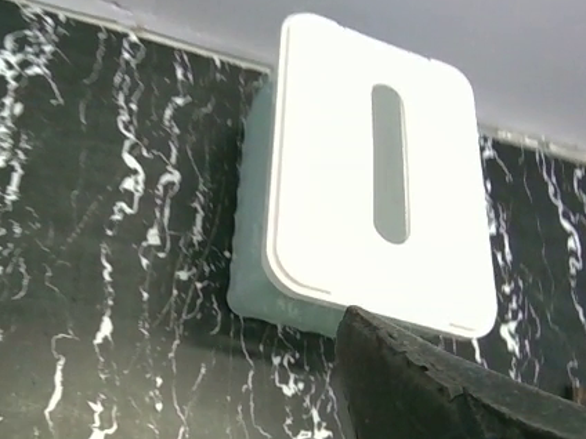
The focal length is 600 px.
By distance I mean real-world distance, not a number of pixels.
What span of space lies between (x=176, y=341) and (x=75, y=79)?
0.303 m

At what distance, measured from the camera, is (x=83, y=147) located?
23.23 inches

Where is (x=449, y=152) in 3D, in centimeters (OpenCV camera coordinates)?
(14.1, -6.2, 60.0)

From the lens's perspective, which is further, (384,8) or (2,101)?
(384,8)

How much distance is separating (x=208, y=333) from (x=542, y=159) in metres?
0.593

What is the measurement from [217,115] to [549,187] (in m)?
0.495

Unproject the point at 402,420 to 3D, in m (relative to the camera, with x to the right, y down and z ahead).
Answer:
(0.019, 0.036, 0.113)

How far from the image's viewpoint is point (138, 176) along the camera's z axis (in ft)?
1.996

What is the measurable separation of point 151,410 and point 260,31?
465mm

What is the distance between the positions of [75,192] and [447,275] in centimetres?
34.8

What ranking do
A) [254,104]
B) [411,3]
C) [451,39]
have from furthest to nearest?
[451,39] > [411,3] > [254,104]

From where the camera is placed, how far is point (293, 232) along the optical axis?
0.478m

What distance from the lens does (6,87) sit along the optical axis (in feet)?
1.885

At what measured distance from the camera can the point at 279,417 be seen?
574 millimetres

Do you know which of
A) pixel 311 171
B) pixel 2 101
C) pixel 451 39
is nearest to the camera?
pixel 311 171

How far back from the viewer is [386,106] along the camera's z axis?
59.2cm

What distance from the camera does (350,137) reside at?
1.802ft

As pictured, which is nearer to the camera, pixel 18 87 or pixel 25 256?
pixel 25 256

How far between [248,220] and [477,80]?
42.7 cm

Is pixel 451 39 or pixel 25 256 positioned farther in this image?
pixel 451 39

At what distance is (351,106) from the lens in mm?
566

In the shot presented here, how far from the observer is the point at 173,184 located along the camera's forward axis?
0.624m

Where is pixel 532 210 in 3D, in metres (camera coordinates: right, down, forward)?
(0.311, -0.011, 0.879)
